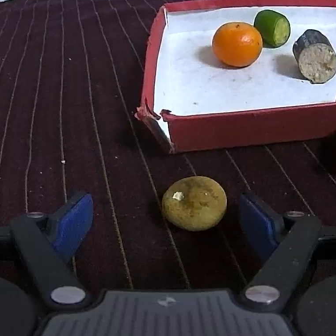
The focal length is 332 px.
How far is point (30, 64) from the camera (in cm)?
32.9
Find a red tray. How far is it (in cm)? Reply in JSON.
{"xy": [302, 121], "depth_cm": 17.9}
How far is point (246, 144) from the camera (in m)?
0.193
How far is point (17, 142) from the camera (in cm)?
22.5
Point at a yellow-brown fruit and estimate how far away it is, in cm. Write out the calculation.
Pixel: (193, 204)
Endpoints: (161, 203), (226, 203)
Size in pixels = 226 - 161 = 65 px
Real size ≈ 3.1 cm
Depth = focal length × real size / size in pixels = 332 × 3.1 / 65 = 15.8 cm
